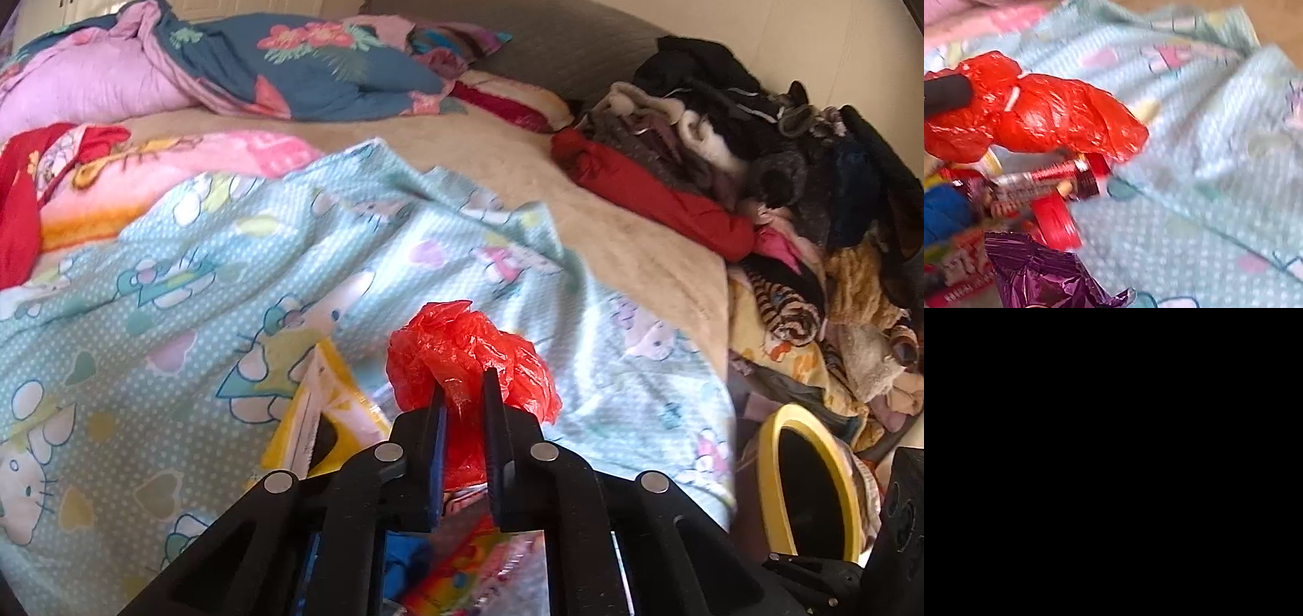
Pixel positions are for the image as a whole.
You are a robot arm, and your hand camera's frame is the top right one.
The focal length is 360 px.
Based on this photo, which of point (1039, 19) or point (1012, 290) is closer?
point (1012, 290)

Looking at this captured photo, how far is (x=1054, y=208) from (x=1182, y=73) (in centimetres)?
19.0

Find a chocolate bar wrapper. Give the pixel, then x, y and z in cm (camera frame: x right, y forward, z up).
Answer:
[1040, 183], at (-4.4, 21.5, -1.7)

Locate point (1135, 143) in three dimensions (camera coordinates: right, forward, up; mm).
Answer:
(13, 224, 7)

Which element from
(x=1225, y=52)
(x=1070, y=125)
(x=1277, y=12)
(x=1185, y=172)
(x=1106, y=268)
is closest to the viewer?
(x=1106, y=268)

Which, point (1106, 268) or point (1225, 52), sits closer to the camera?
point (1106, 268)

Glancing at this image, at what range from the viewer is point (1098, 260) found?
0.182 m

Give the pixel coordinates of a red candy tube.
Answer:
(975, 271)

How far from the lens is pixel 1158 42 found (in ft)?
1.206

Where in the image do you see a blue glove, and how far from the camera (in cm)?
[929,212], 19.7 cm

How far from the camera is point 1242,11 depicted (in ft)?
1.208

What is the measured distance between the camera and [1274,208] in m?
0.189

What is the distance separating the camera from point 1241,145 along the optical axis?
0.235 meters

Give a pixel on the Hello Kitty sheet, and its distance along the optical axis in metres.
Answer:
(1244, 265), 0.165 metres

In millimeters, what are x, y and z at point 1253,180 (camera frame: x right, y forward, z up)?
(87, 211, -12)

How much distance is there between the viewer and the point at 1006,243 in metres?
0.108

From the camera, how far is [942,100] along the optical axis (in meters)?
0.158

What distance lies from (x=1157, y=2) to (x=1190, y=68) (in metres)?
0.344

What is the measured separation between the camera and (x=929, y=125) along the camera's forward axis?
16.4cm

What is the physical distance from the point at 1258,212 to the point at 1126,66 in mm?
197

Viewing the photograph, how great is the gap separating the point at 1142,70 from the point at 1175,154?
11.7cm
